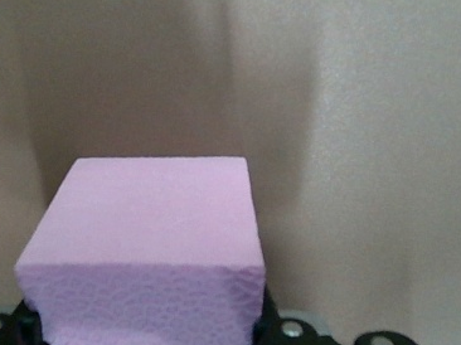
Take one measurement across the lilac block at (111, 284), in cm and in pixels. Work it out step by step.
Physical size ~ 5.8 cm
Opposite edges: (19, 284), (263, 284)
Size in the image = 263 - 19 = 244 px
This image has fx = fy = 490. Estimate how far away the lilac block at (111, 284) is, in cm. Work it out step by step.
Distance = focal length * physical size / size in the image = 490 * 5.8 / 244 = 11.6 cm
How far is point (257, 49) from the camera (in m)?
0.156
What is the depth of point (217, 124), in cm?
16.4
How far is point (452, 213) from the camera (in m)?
0.168
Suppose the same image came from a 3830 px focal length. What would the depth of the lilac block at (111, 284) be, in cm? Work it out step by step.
Distance = focal length * physical size / size in the image = 3830 * 5.8 / 244 = 91.0 cm
